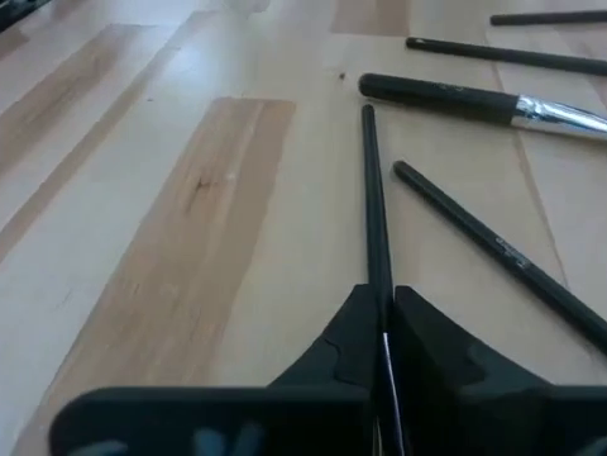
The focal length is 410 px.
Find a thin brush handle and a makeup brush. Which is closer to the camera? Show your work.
Thin brush handle: pixel (549, 61), depth ~ 19.4 cm
Makeup brush: pixel (501, 108), depth ~ 16.2 cm
Depths: 16.2 < 19.4
Closer: makeup brush
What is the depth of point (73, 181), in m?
0.142
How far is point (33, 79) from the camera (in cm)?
18.4
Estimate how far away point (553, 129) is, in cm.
16.0
